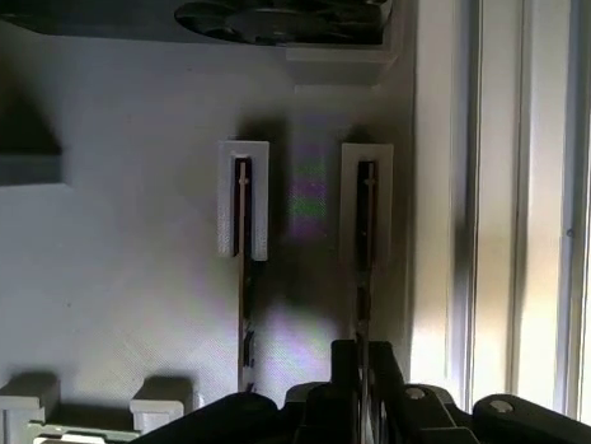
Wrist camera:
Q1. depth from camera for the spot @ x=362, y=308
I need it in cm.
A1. 17.2cm

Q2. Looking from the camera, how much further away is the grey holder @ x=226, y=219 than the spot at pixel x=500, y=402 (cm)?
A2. 4.1cm

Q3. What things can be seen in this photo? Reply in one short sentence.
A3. There are two slotted holders with thin upright boards in them, part of a dark fan, a pale surface, metal rails, part of a green board and a black gripper.

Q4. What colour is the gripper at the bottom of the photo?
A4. Mostly black

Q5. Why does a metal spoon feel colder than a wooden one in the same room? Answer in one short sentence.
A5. Metal conducts heat away from your hand faster than wood does.

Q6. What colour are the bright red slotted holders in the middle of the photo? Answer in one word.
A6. They're grey.

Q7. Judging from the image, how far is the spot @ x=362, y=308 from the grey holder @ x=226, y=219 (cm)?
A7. 5.8cm

